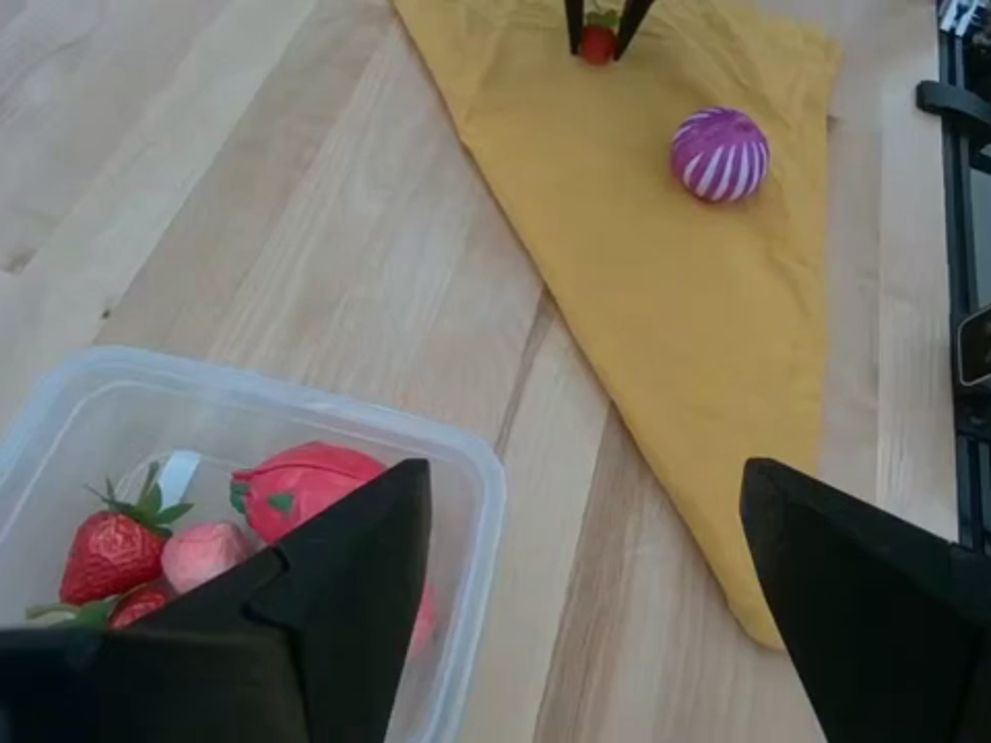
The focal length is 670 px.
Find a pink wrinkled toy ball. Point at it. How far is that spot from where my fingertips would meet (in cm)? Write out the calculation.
Where the fingertips would meet: pixel (593, 493), depth ≈ 11.0 cm
Pink wrinkled toy ball: pixel (721, 147), depth ≈ 36.0 cm
Forward = object depth - fingertip depth = 36.0 - 11.0 = 25.0 cm
Right of the fingertips ≈ 9.3 cm
Down from the fingertips ≈ -14.3 cm
Straight-line distance = sqrt(forward^2 + right^2 + down^2) = sqrt(25.0^2 + 9.3^2 + (-14.3)^2) = 30.3 cm
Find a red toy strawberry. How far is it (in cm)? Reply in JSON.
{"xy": [597, 58], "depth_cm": 41.9}
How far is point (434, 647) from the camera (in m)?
0.263
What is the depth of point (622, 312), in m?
0.341
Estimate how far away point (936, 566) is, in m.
0.069
